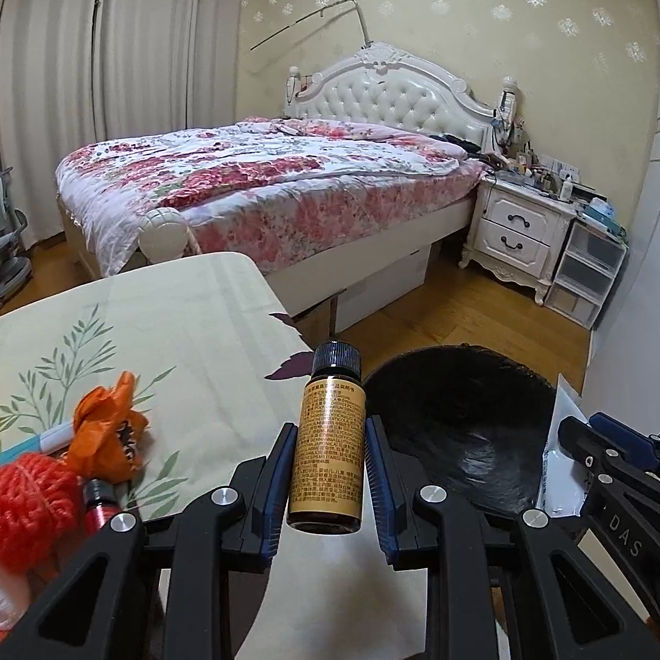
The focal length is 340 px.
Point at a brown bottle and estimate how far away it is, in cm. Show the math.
Pixel: (326, 445)
Endpoints: (297, 435), (364, 439)
Apparent span = sqrt((364 - 297)^2 + (439 - 435)^2) = 67 px
True span ≈ 2.2 cm
Distance from the camera = focal length * true span / apparent span = 340 * 2.2 / 67 = 11.2 cm
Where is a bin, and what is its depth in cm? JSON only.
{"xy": [459, 435], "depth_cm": 40.6}
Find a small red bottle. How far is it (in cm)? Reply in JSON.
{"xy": [100, 509], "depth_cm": 12.8}
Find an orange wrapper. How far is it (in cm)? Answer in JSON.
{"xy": [110, 435], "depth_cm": 15.4}
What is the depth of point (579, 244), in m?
1.311
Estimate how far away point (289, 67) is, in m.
2.226
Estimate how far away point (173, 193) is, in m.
0.585
